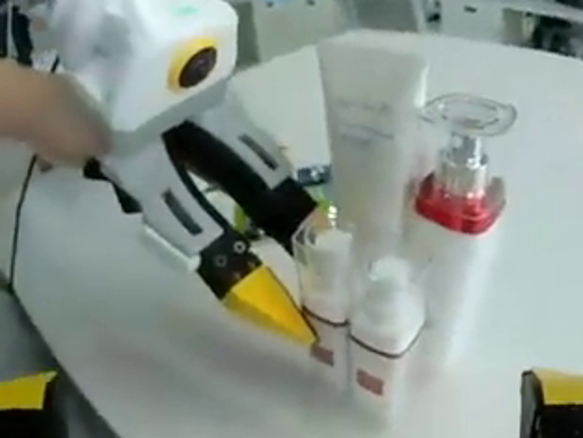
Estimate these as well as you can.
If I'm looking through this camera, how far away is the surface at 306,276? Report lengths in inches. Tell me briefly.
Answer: In this image, the depth of the surface at 306,276 is roughly 6.8 inches.
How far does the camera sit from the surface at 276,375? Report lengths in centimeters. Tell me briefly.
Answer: The camera is separated from the surface at 276,375 by 24.7 centimeters.
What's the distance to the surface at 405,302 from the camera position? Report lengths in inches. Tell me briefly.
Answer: The surface at 405,302 is at a depth of 5.9 inches.
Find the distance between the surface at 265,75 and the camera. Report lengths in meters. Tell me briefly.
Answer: The surface at 265,75 appears at a camera distance of 0.832 meters.
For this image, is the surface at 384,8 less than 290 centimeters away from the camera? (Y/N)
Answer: Y
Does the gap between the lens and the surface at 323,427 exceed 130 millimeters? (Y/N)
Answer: Y
